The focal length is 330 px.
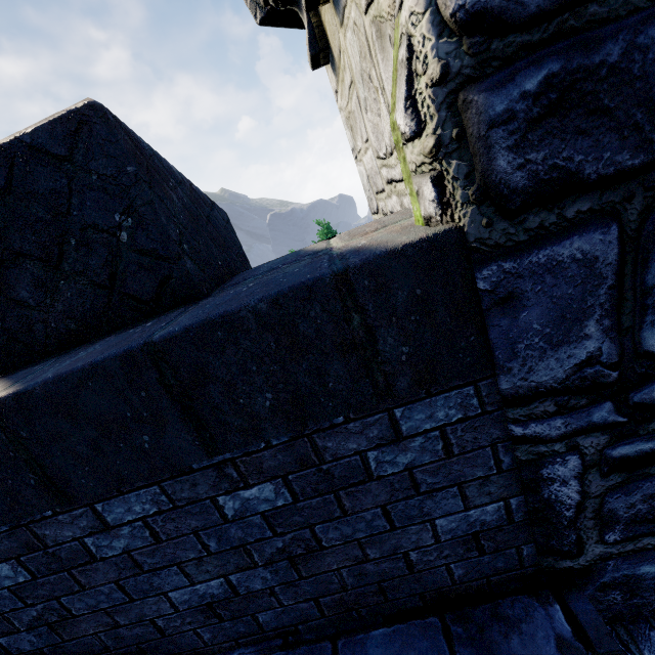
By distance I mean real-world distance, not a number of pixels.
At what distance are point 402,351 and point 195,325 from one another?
2.36ft

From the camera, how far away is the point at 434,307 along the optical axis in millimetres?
1096

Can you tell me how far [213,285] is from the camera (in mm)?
1953

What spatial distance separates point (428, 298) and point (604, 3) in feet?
2.71

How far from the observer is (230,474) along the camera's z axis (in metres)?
1.33

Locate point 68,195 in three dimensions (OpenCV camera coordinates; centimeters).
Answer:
(-123, -62, 156)

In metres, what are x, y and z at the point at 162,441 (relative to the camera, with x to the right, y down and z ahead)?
(-0.64, 0.44, 1.27)

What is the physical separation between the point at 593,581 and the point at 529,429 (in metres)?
0.95

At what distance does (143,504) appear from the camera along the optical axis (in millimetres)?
1384

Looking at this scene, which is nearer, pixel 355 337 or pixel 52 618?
pixel 355 337

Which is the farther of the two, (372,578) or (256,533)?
(372,578)

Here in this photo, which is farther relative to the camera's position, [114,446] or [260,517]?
[260,517]

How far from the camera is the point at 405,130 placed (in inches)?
39.9

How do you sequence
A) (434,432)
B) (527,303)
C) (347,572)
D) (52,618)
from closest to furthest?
(527,303) < (434,432) < (347,572) < (52,618)

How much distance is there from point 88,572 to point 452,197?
220 centimetres

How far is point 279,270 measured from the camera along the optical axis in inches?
61.3

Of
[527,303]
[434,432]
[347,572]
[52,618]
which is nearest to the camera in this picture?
[527,303]

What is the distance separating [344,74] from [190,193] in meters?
1.64

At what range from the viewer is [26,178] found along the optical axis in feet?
5.02

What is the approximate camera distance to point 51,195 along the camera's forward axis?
5.10 feet

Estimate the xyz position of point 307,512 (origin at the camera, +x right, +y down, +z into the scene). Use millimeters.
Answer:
(-86, 792, 1404)

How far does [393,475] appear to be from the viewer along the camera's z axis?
4.39 feet

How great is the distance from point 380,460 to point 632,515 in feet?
3.60
